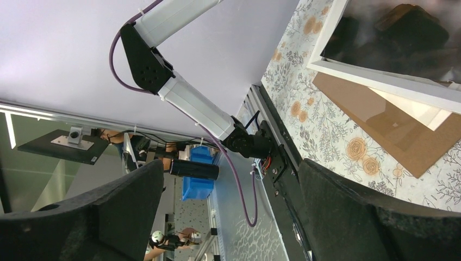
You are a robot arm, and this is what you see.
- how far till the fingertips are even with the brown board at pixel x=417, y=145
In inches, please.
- I'd say 4.2 inches.
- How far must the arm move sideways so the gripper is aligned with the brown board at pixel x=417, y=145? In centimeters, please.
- It's 24.8 centimeters right.
